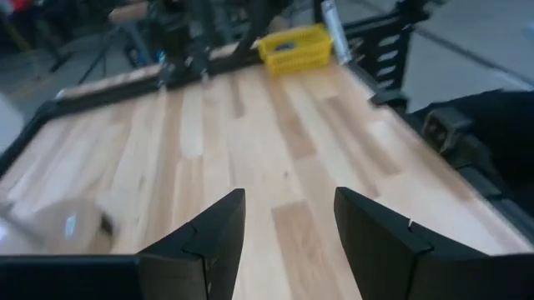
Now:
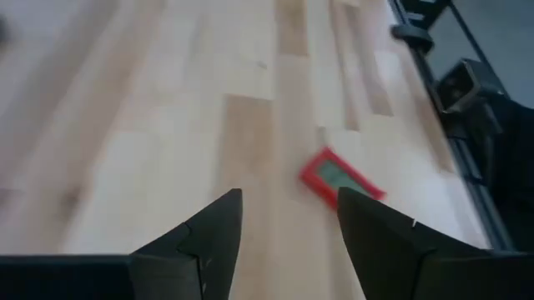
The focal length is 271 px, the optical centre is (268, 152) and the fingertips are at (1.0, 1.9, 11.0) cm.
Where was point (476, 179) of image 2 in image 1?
[496, 196]
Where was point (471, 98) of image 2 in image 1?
[453, 136]
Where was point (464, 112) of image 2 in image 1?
[454, 146]
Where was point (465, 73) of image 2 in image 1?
[437, 121]
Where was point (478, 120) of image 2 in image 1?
[469, 149]
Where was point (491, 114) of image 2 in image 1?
[475, 141]
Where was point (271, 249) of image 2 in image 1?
out of view
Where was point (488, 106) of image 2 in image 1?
[471, 135]
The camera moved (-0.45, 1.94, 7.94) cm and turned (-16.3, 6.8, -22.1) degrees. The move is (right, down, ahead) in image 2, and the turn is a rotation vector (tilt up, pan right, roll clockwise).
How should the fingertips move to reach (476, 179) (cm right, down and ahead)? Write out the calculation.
Same point in image 1: (496, 196)
Lens distortion: small
With the camera's turn undone = (496, 196) rotated by (16.3, -6.8, 22.1) degrees = (423, 187)
Disparity in x = 423 - 476 = -53 px
Pixels from centre = 423 - 268 = 155 px
Depth = (focal length * move right - pixels from centre * move ahead) / disparity = (271 * (-0.45) - 155 * 7.94) / (-53) = (-121.95 - 1230.7) / (-53) = -1352.65 / (-53) = 25.5 cm
Right of the camera ≈ 19.8 cm
Down from the camera ≈ 2.6 cm
From the fingertips = (right, down, depth) - fingertips = (19.8, 2.6, 25.5) - (1.0, 1.9, 11.0) = (18.8, 0.7, 14.5) cm
Between the fingers? no
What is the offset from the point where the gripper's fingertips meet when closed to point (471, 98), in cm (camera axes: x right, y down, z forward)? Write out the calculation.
Same point in image 1: (453, 136)
Lens distortion: small
With the camera's turn undone = (453, 136) rotated by (16.3, -6.8, 22.1) degrees = (420, 125)
Disparity in x = 420 - 471 = -51 px
Pixels from centre = 420 - 268 = 152 px
Depth = (focal length * move right - pixels from centre * move ahead) / disparity = (271 * (-0.45) - 152 * 7.94) / (-51) = (-121.95 - 1206.88) / (-51) = -1328.83 / (-51) = 26.1 cm
Right of the camera ≈ 19.8 cm
Down from the camera ≈ -5.3 cm
From the fingertips = (right, down, depth) - fingertips = (19.8, -5.3, 26.1) - (1.0, 1.9, 11.0) = (18.8, -7.2, 15.1) cm
Between the fingers? no
